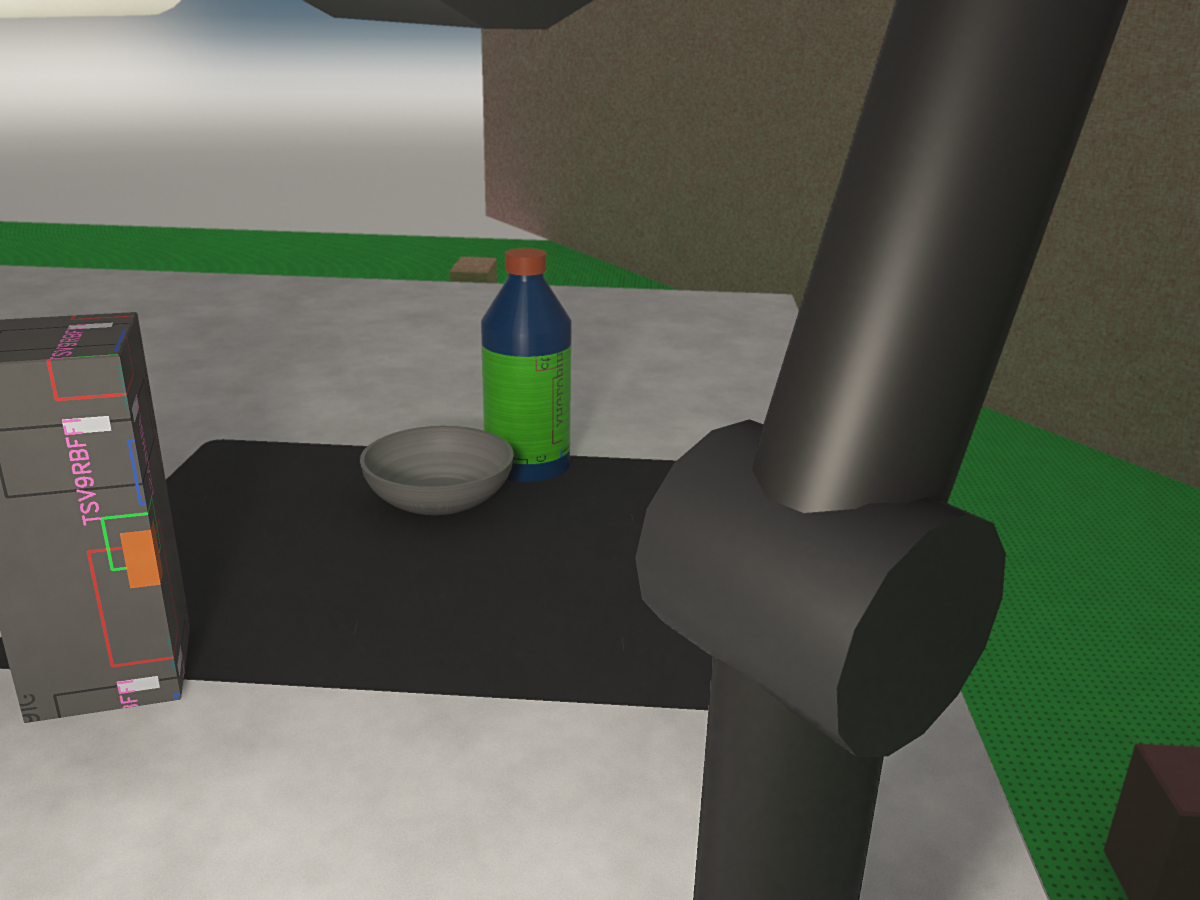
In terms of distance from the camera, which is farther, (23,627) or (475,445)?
(475,445)

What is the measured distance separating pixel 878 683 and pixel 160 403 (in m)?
0.824

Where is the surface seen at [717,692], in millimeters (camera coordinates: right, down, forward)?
(34, 70, 292)

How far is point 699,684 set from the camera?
1.845 ft

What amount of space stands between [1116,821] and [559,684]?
1.249 meters

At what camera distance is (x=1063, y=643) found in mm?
1990

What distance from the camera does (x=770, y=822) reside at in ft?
0.950

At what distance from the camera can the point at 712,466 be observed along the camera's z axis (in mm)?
282

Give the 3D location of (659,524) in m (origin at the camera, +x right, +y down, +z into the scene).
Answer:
(0.017, 0.021, 0.284)

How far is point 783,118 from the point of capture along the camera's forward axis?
360.8 cm

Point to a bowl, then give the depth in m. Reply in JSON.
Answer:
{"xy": [437, 466], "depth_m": 0.790}

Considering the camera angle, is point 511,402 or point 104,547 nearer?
point 104,547

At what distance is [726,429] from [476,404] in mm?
661

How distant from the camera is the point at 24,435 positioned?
0.464m

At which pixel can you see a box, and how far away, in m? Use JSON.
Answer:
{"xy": [85, 521], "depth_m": 0.487}

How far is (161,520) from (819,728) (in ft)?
1.301

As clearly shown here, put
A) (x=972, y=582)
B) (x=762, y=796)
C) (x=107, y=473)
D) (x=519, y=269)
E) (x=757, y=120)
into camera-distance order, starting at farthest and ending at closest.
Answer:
(x=757, y=120), (x=519, y=269), (x=107, y=473), (x=762, y=796), (x=972, y=582)

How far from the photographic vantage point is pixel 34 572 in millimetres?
490

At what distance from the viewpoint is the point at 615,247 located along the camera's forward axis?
4.658 m
